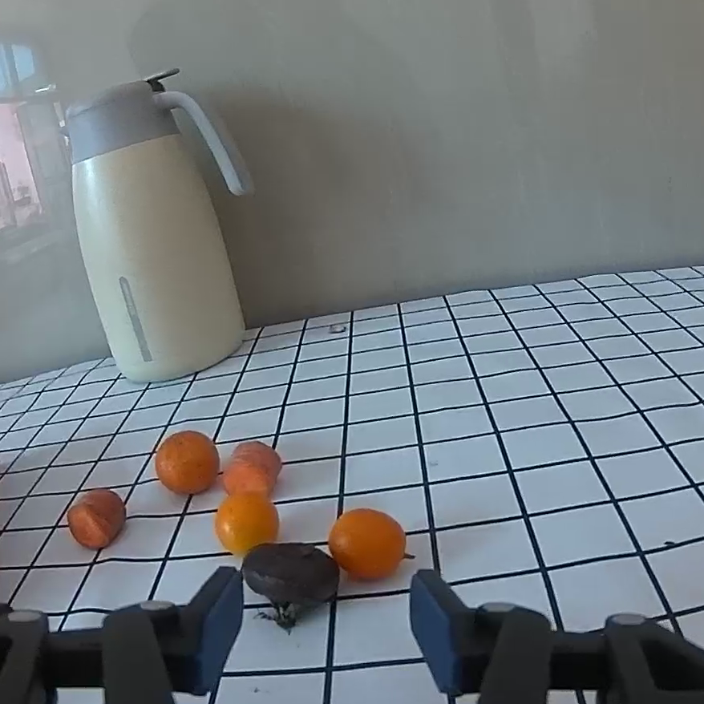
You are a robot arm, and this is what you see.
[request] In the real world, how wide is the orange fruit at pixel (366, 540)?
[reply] ~0.033m.
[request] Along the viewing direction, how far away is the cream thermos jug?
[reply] ~0.474m.
